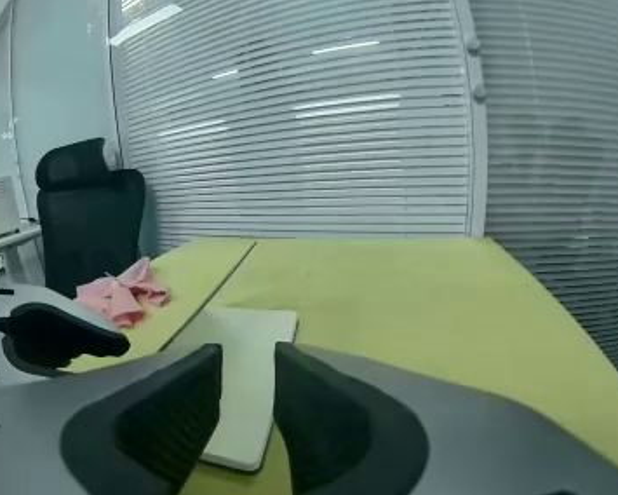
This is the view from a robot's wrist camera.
How far does the camera sit from the surface at (x=110, y=27)? No need to be exact. approximately 574 mm
How far does the camera sit from the white page block located at (x=246, y=391)? No need to be exact. approximately 225 mm
How far does the camera sit from the surface at (x=474, y=189)? No need to be exact. approximately 563 mm
How far does the camera sit from the surface at (x=202, y=351)? No need to be exact. approximately 96 mm
How far does the camera sit from the surface at (x=387, y=100)? No need to be exact. approximately 542 mm
